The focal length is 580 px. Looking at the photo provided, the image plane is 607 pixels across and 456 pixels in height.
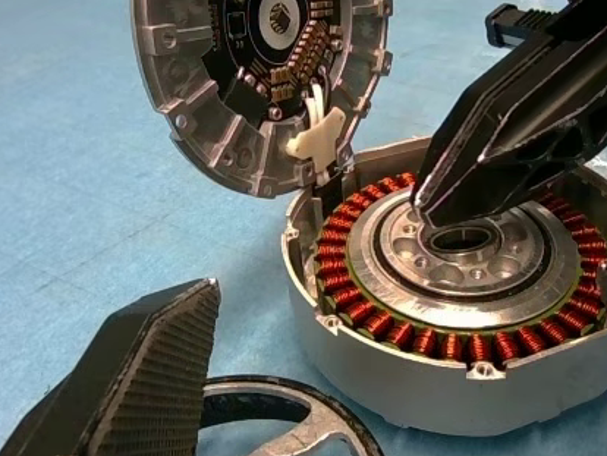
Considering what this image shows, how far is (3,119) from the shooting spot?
0.916ft

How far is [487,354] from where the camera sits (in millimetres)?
124

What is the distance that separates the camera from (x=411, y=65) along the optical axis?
29.8 centimetres

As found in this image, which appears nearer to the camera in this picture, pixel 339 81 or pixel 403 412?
pixel 403 412

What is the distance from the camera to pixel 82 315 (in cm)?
17.8

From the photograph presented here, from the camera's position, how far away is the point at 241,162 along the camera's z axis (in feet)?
0.476

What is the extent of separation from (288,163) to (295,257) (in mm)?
26

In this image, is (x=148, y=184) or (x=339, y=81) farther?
(x=148, y=184)

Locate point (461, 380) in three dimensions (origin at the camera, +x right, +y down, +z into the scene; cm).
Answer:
(3.1, 3.1, 11.4)

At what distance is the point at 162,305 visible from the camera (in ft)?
0.290

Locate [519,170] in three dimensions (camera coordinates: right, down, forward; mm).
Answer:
(49, -13, 127)

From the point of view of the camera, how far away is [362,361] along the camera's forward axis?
12.4 centimetres

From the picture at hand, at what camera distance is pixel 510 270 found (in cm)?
13.9

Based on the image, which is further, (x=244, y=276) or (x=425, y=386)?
(x=244, y=276)

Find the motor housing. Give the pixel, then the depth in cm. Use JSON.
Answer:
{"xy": [469, 298], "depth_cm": 13.5}

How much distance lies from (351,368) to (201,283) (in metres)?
0.044

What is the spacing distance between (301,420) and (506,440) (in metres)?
0.050

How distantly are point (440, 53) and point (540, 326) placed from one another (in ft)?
0.708
